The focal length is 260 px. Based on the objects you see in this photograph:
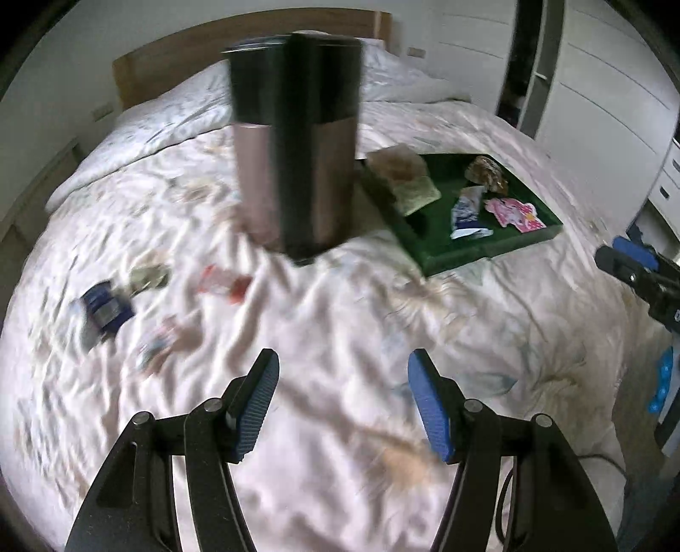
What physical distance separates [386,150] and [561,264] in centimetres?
32.2

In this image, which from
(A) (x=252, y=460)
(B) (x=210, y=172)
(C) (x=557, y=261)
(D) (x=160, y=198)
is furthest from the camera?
(B) (x=210, y=172)

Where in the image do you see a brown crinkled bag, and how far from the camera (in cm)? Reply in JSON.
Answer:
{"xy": [487, 172], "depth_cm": 37.5}

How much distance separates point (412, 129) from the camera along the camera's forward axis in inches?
21.19

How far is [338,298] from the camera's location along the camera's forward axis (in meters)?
0.253

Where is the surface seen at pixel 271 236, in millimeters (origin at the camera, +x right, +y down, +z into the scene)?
(-78, -56, 280)

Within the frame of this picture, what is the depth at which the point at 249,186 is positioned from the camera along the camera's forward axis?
0.240m

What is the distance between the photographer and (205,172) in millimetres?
411

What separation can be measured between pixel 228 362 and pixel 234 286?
0.080m

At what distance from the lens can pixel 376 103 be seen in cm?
70.2

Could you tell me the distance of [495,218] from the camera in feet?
1.141

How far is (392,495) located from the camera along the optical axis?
0.155 meters

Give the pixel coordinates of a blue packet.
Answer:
(102, 312)

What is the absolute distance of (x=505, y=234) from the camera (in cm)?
32.9

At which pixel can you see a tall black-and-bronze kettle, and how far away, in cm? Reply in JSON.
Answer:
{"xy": [296, 145], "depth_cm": 19.0}

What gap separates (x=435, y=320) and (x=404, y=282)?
53 millimetres

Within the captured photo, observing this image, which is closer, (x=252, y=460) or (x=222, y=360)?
(x=252, y=460)

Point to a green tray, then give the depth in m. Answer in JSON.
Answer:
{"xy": [463, 251], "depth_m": 0.268}

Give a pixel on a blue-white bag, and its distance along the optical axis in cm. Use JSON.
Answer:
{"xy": [468, 210], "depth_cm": 31.3}

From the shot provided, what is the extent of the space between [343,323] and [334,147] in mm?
162

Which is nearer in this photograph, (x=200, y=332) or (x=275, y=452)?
(x=275, y=452)

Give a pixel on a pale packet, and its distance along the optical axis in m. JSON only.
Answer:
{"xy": [408, 183], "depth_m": 0.314}

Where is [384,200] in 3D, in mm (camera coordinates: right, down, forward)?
(55, -111, 320)
